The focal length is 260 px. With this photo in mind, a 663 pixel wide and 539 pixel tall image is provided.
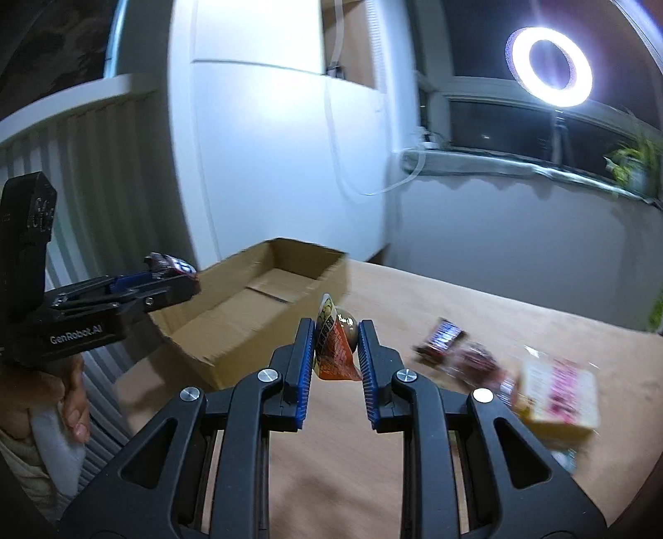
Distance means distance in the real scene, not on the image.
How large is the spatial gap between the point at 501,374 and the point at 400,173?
702mm

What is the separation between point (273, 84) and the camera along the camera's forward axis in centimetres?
37.5

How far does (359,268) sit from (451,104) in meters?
1.334

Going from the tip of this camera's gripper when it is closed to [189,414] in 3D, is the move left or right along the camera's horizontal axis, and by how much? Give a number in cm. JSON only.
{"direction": "left", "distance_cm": 3.9}

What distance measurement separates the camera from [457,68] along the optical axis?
100.6 centimetres

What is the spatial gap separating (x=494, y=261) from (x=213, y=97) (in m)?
0.820

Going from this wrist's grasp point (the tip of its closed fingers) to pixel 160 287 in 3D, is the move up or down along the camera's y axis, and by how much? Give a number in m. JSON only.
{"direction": "up", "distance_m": 0.021}

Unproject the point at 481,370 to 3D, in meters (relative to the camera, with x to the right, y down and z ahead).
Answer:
(0.145, 0.105, 0.201)

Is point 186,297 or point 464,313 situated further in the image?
point 464,313

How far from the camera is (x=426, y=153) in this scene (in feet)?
2.283

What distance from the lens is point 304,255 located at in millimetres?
427

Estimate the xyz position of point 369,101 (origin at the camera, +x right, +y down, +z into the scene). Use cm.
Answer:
(10.7, -46.1, 62.4)

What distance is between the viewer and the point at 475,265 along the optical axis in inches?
28.56

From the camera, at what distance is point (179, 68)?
228 mm

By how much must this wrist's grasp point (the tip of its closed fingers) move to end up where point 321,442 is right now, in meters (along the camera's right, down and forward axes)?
(-0.010, 0.117, 0.050)

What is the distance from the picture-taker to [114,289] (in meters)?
0.147

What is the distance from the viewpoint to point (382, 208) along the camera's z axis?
81.2 cm

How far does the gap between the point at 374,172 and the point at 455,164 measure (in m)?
0.249

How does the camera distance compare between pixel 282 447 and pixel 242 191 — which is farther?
pixel 242 191

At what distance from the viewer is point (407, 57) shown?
29.78 inches

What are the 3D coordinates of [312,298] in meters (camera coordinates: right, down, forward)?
(-0.023, 0.043, 0.304)

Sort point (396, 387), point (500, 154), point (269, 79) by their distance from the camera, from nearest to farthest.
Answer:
point (396, 387) < point (269, 79) < point (500, 154)

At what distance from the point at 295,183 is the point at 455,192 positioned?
0.493 meters

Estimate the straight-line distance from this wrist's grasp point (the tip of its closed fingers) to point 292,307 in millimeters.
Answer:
152

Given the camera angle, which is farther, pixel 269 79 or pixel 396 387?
pixel 269 79

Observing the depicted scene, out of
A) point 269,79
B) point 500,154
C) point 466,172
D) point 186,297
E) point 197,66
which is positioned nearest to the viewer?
point 186,297

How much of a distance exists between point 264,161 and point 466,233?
62.0 cm
